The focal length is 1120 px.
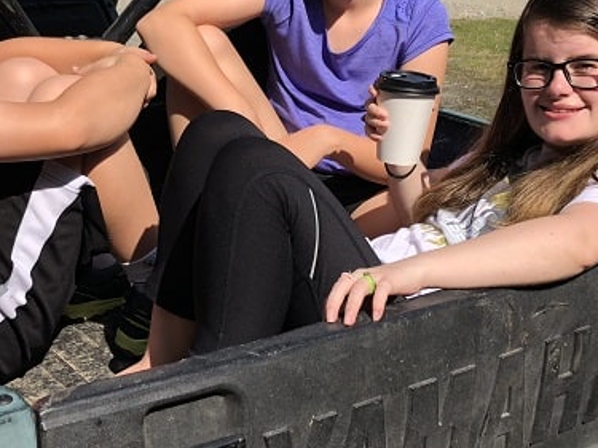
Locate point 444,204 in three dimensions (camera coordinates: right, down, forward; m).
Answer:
(0.31, -0.04, 2.44)

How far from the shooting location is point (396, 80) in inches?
86.6

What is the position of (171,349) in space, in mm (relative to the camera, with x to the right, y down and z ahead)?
(-248, 243, 2174)

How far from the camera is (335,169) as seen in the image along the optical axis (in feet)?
9.92

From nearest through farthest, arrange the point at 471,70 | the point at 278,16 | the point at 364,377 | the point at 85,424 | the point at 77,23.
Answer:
the point at 85,424 < the point at 364,377 < the point at 278,16 < the point at 77,23 < the point at 471,70

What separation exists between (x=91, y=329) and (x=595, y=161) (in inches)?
48.9

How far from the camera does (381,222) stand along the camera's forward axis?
8.90 ft

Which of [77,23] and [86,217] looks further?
[77,23]

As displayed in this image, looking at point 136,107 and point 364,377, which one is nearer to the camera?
point 364,377

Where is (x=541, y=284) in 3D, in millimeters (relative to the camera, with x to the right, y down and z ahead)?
(392, 97, 1837)

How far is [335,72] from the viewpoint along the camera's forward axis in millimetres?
2978

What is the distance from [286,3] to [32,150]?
118 cm

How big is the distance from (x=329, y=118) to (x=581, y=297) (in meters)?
1.24

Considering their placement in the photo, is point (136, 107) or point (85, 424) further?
point (136, 107)

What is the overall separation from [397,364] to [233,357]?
0.92 feet

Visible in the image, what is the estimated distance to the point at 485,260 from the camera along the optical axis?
1.80 m

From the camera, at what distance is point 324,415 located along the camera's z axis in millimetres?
1612

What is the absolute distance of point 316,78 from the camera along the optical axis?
2.99 metres

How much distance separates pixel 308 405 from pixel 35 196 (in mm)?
892

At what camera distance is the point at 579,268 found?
187 centimetres

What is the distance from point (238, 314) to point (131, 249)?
0.74m

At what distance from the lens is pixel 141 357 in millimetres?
2487

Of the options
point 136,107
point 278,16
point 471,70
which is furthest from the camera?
point 471,70
